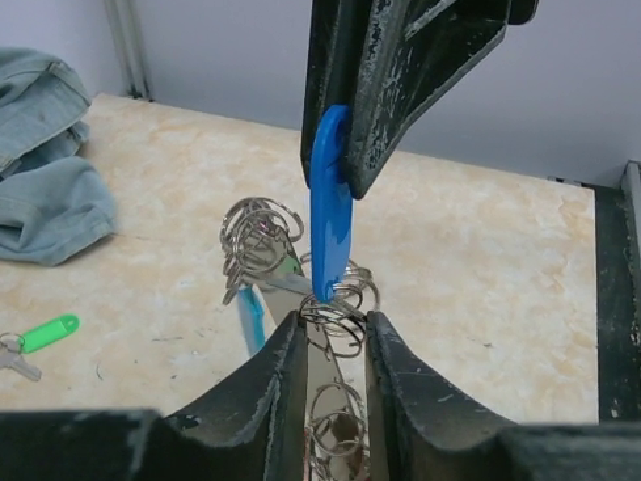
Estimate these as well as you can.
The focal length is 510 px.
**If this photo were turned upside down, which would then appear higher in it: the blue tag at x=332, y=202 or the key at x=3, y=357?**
the key

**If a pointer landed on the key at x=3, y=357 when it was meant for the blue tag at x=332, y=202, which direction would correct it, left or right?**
right

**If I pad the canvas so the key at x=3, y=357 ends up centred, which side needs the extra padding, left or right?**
left

